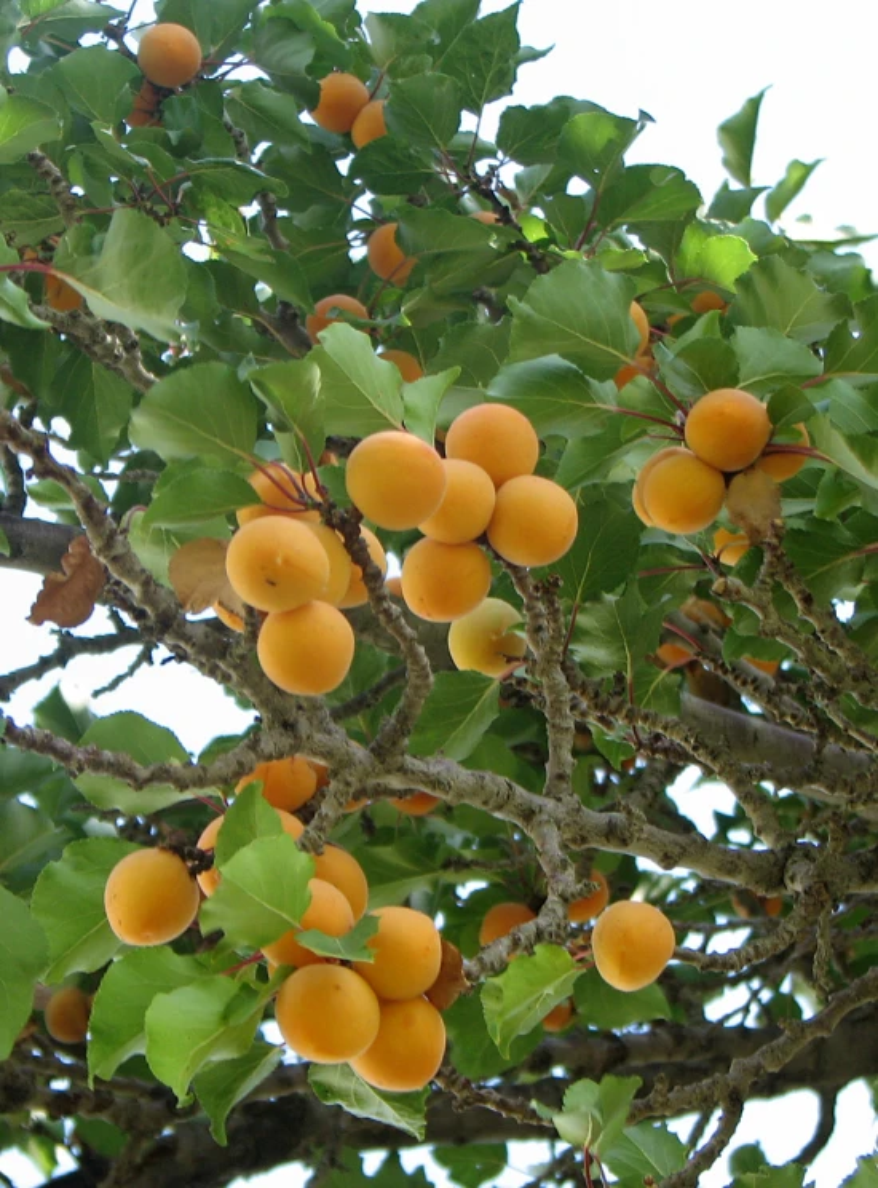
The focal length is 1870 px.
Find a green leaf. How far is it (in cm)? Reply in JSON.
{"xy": [79, 906], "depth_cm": 84.6}
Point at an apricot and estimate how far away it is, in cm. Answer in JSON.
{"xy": [276, 564], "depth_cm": 74.7}
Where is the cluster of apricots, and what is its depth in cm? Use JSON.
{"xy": [315, 986], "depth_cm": 72.6}
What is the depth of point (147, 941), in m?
0.806
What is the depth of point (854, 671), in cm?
94.7
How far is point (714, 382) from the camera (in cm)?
86.7
